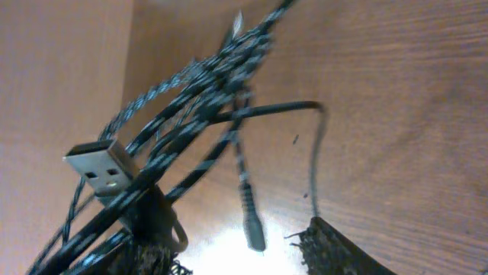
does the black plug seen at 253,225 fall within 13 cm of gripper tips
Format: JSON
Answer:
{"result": false}
